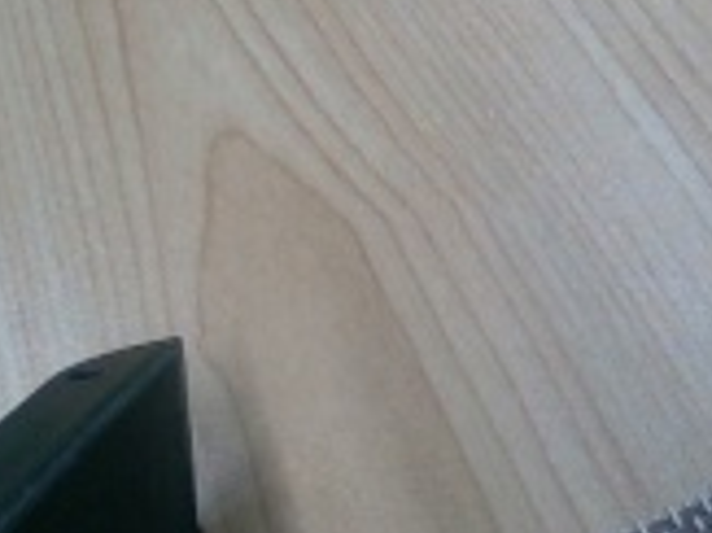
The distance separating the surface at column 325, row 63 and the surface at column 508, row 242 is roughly 4.0cm.
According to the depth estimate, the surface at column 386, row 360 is 11.3cm from the camera.
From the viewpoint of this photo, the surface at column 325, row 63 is 14.0cm away.
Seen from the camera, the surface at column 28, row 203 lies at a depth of 13.1cm.
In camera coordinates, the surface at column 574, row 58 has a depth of 13.6cm.
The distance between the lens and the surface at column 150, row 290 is 12.2cm.
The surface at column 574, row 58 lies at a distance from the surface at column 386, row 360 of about 5.4cm.
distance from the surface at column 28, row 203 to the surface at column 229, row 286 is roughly 3.1cm
